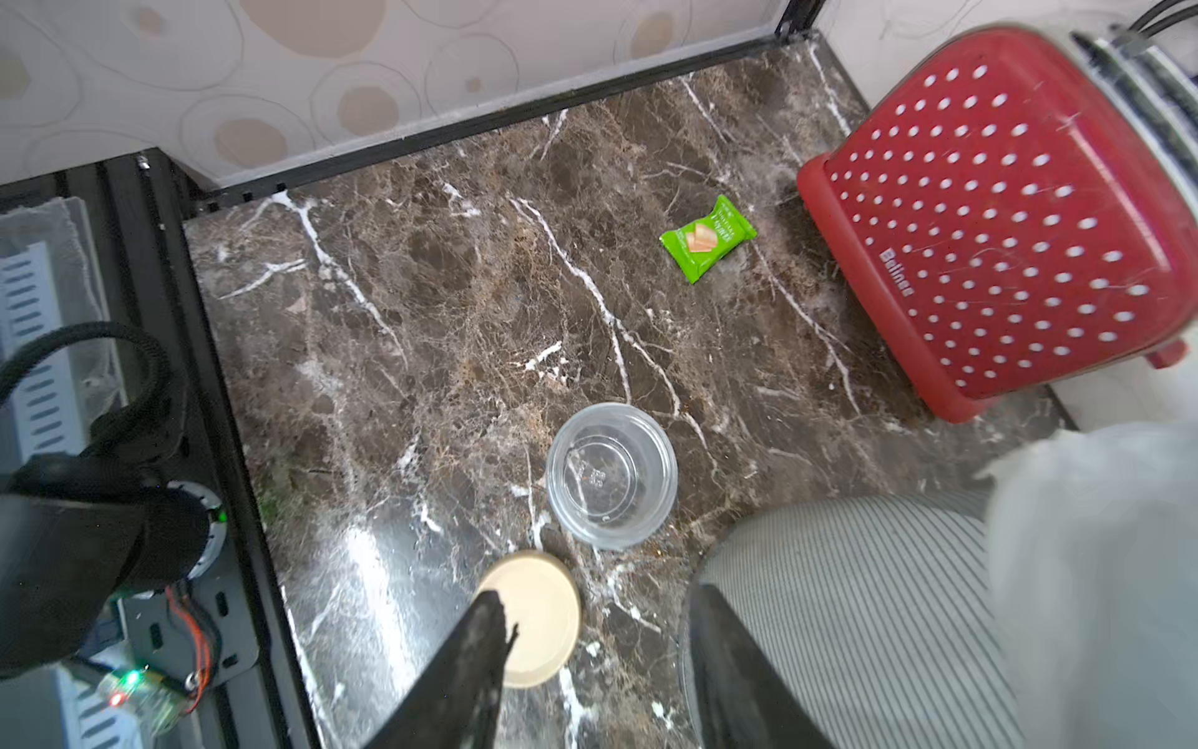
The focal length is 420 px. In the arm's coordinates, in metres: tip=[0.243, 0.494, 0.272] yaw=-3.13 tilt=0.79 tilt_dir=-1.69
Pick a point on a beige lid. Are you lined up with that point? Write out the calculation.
Beige lid: pixel (530, 581)
Spot straight below the gripper: (558, 545)
Error right in the image ≈ -0.020 m
Error up in the image ≈ -0.022 m
Image right, in the arm's axes = (cos(yaw), sin(yaw)) = (cos(-3.13), sin(-3.13)) = (-1.000, -0.012)
Image up, in the arm's axes = (-sin(yaw), cos(yaw)) = (0.012, -1.000)
Move = error right × image right + error up × image up = -0.020 × (-1.000, -0.012) + (-0.022) × (0.012, -1.000) = (0.020, 0.022) m
Target = tip + move = (0.243, 0.494) + (0.020, 0.022) = (0.263, 0.516) m
Distance to move = √(0.020² + 0.022²) = 0.030 m
Lined up (within 0.02 m)? 0.030 ≥ 0.02, so no
